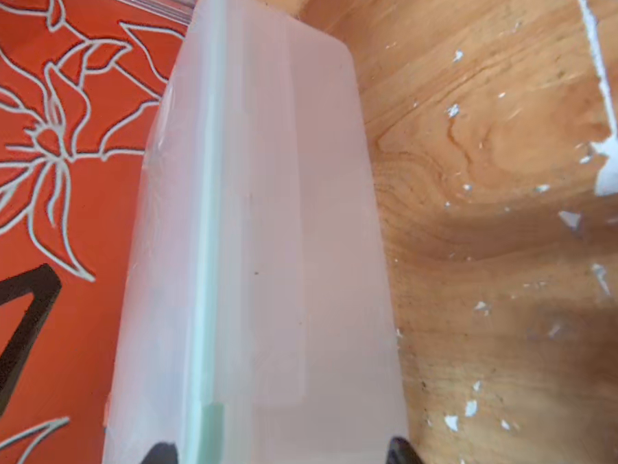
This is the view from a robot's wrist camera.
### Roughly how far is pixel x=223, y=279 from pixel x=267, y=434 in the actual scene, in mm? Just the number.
40

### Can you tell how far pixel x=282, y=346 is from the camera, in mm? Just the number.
135

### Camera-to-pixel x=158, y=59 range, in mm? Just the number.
674

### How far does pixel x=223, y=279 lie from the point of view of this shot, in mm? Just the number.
130

